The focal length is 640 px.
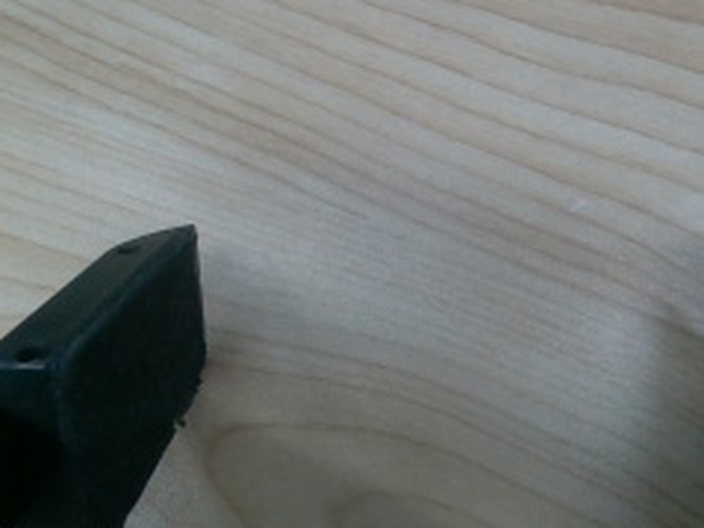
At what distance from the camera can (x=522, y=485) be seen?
9.3cm

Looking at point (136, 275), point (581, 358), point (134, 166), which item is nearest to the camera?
point (136, 275)

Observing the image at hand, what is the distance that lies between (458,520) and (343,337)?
0.032 meters

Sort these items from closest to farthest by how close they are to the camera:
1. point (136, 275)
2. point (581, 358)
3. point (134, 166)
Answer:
point (136, 275), point (581, 358), point (134, 166)

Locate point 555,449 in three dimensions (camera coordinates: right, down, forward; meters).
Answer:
(0.030, 0.028, 0.095)

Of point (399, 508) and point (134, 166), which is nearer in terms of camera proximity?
point (399, 508)

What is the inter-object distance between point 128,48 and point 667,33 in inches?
4.40

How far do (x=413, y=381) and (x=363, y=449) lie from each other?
13mm

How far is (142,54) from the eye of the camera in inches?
5.22

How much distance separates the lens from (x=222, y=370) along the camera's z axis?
0.341ft

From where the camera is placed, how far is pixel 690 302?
0.102 m

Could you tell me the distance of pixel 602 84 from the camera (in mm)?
122

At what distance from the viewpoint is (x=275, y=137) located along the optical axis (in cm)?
12.2

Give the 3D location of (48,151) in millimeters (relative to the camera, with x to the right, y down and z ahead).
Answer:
(-57, -21, 124)

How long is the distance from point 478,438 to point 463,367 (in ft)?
0.036

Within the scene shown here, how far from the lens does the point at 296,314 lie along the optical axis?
10.7cm

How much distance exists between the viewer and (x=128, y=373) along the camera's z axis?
0.236ft

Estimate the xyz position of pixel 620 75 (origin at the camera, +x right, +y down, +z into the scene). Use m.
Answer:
(0.053, -0.038, 0.122)

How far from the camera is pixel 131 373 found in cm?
7.3

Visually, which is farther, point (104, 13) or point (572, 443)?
point (104, 13)

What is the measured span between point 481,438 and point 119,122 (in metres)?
0.089

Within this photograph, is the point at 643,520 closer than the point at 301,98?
Yes

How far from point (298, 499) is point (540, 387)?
40mm
